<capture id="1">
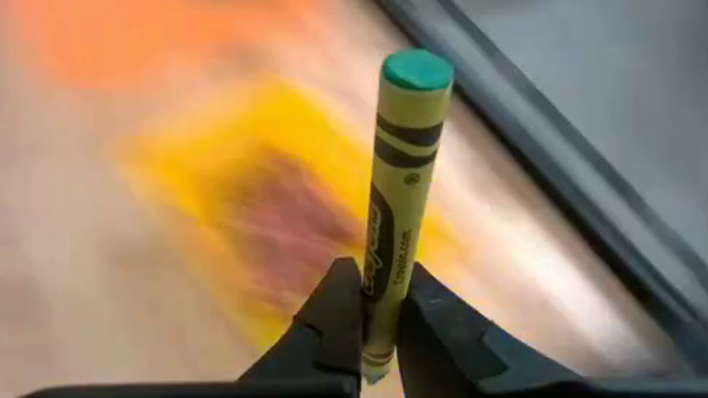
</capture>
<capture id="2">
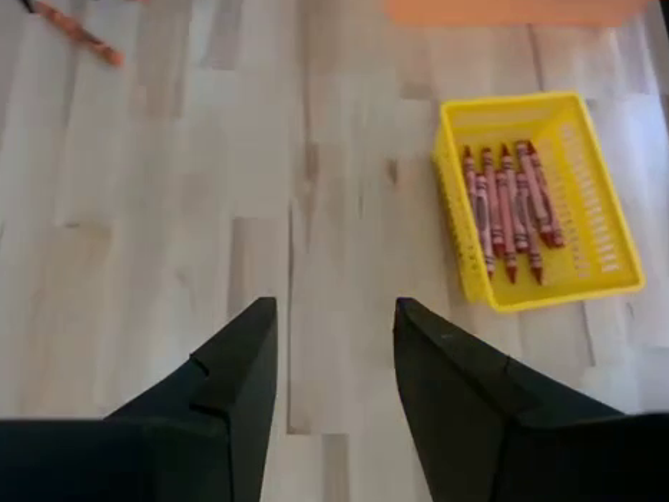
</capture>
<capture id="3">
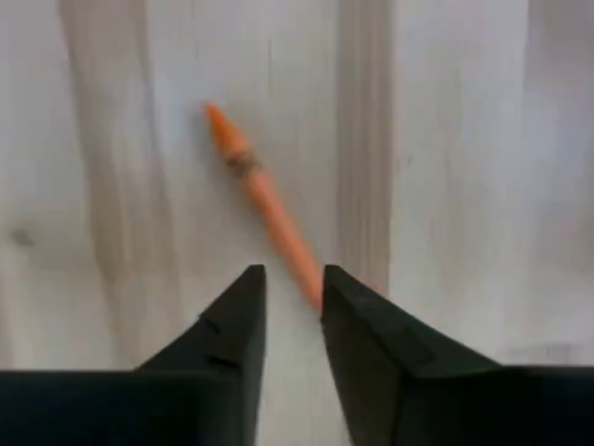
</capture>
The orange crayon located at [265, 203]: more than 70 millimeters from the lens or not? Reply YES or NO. YES.
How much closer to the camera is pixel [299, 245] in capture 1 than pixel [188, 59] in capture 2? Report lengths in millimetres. 82
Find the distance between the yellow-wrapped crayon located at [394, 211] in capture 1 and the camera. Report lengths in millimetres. 71
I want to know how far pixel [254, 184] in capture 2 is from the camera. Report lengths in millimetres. 358
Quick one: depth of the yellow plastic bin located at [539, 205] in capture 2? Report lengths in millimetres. 380
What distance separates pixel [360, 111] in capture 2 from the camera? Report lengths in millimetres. 389
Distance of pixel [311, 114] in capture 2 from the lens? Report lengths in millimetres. 382
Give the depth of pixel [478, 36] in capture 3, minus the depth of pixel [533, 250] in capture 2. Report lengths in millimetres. -234
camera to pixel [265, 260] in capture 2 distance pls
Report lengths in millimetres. 344
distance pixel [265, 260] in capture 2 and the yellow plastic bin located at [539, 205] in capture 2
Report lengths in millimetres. 220
